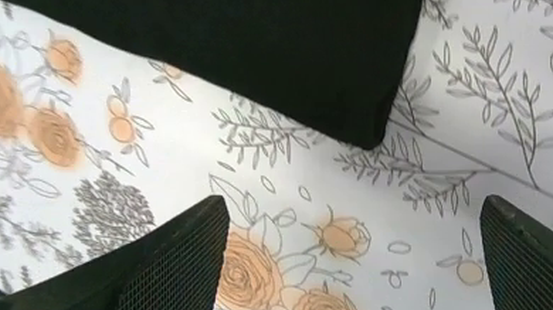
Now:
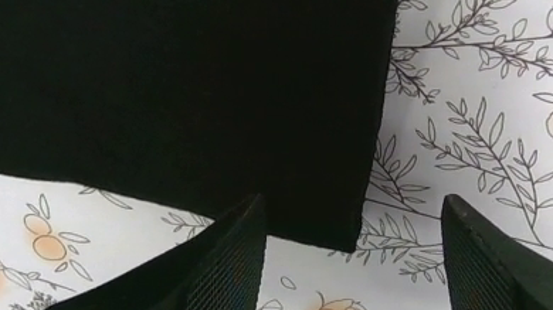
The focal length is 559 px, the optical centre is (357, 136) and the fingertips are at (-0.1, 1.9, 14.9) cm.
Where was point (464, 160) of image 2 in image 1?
[472, 88]
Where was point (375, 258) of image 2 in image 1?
[383, 178]
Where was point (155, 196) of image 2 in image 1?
[215, 74]
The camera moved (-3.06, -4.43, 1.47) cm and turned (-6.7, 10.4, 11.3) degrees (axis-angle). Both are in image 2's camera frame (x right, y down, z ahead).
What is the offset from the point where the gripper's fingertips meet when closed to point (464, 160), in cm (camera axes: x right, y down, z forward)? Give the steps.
Match in image 1: (472, 88)
Lens distortion: small
With the camera's turn undone = (472, 88) rotated by (6.7, -10.4, -11.3) degrees = (353, 11)
Shift in y = 11 - 160 = -149 px
Pixels from centre = 11 - 136 = -125 px
Depth = (focal length · move down - pixels from centre · move ahead) / shift = (559 · (-4.43) - (-125) · 1.47) / (-149) = (-2476.37 - (-183.75)) / (-149) = -2292.62 / (-149) = 15.4 cm
Right of the camera = (x - centre x) · depth / focal length = (464 - 357) · 15.4 / 559 = 2.9 cm
Down from the camera = (y - centre y) · depth / focal length = (160 - 136) · 15.4 / 559 = 0.7 cm
Offset = (right, down, depth) - fingertips = (2.9, 0.7, 15.4) - (-0.1, 1.9, 14.9) = (3.0, -1.2, 0.5) cm
Would closing now pinch that exact spot? maybe
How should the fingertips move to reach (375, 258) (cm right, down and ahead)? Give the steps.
Match in image 1: (383, 178)
Lens distortion: small
With the camera's turn undone = (383, 178) rotated by (6.7, -10.4, -11.3) degrees = (283, 117)
Shift in y = 117 - 258 = -141 px
Pixels from centre = 117 - 136 = -19 px
Depth = (focal length · move down - pixels from centre · move ahead) / shift = (559 · (-4.43) - (-19) · 1.47) / (-141) = (-2476.37 - (-27.93)) / (-141) = -2448.44 / (-141) = 17.4 cm
Right of the camera = (x - centre x) · depth / focal length = (375 - 357) · 17.4 / 559 = 0.6 cm
Down from the camera = (y - centre y) · depth / focal length = (258 - 136) · 17.4 / 559 = 3.8 cm
Offset = (right, down, depth) - fingertips = (0.6, 3.8, 17.4) - (-0.1, 1.9, 14.9) = (0.7, 1.9, 2.5) cm
Would closing now pinch that exact spot? no
